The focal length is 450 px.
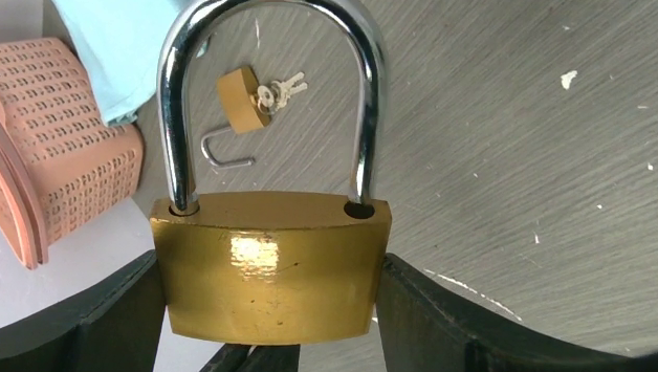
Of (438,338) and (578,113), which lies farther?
(578,113)

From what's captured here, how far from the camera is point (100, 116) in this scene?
1.824ft

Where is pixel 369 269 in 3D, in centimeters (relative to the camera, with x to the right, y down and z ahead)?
(1.2, 2.5, 13.7)

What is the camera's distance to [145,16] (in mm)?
418

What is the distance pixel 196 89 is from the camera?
476 millimetres

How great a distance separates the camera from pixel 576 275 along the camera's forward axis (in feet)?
1.018

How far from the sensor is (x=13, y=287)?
2.016 ft

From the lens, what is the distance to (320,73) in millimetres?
369

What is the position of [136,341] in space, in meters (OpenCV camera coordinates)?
(-0.049, 0.039, 0.108)

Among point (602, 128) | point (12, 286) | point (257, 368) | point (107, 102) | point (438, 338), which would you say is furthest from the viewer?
point (12, 286)

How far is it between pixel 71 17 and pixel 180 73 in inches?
20.04

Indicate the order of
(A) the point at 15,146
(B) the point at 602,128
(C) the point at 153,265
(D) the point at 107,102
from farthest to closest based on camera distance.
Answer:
(D) the point at 107,102 → (A) the point at 15,146 → (B) the point at 602,128 → (C) the point at 153,265

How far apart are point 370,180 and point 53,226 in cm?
52.7

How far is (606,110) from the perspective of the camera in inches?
10.34

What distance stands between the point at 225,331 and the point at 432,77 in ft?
0.767

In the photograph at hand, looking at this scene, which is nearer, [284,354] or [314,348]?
[284,354]

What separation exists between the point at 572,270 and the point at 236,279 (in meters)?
0.260

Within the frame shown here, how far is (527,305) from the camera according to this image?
341 millimetres

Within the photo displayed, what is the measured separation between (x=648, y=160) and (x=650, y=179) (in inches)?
0.43

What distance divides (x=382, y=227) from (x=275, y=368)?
65 mm

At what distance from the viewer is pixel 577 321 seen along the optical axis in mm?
322

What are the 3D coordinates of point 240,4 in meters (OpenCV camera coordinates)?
(-0.020, -0.039, 0.099)

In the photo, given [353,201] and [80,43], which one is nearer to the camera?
[353,201]
